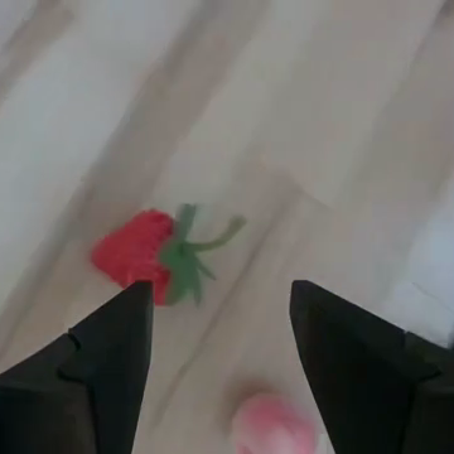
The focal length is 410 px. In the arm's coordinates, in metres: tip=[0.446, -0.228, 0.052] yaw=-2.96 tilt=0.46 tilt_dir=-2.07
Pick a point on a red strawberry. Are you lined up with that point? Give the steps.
Red strawberry: pixel (146, 251)
Where the gripper would land: (179, 280)
Error right in the image ~ -0.013 m
Error up in the image ~ 0.012 m
Image right, in the arm's axes = (cos(yaw), sin(yaw)) = (cos(-2.96), sin(-2.96)) = (-0.984, -0.181)
Image up, in the arm's axes = (-sin(yaw), cos(yaw)) = (0.181, -0.984)
Move = error right * image right + error up * image up = -0.013 * (-0.984, -0.181) + 0.012 * (0.181, -0.984) = (0.015, -0.009) m
Goal = tip + move = (0.446, -0.228) + (0.015, -0.009) = (0.461, -0.237) m
Length of the move = sqrt(0.015**2 + (-0.009)**2) = 0.017 m
Lined up (within 0.02 m)? 0.017 < 0.02, so yes
